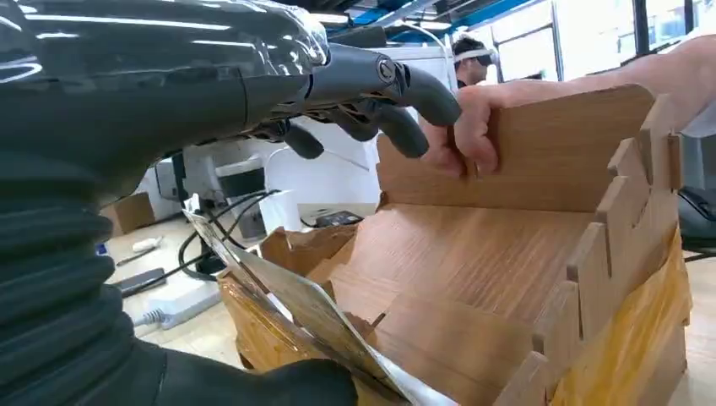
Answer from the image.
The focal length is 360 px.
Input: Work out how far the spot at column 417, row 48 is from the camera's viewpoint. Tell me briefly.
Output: Close to 470 mm.
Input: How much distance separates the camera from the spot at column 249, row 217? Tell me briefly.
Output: 616 mm or so.
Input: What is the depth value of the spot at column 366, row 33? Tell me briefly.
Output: Roughly 514 mm from the viewpoint.
